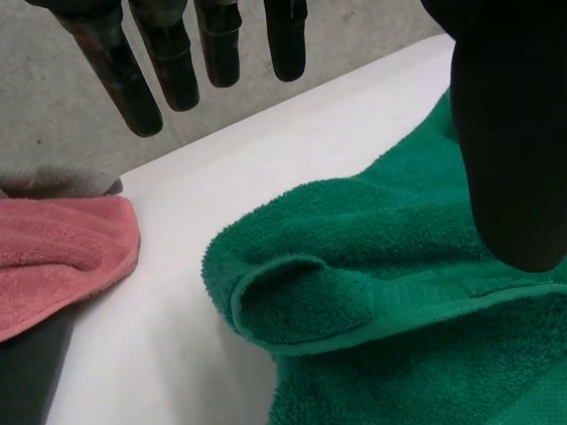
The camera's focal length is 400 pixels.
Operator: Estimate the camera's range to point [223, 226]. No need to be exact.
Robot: 15 inches.
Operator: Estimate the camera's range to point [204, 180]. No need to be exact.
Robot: 20 inches.
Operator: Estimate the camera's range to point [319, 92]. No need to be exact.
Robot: 30 inches.
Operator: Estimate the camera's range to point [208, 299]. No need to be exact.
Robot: 12 inches.
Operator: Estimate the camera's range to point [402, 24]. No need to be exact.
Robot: 35 inches.
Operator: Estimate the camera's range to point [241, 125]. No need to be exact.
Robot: 29 inches.
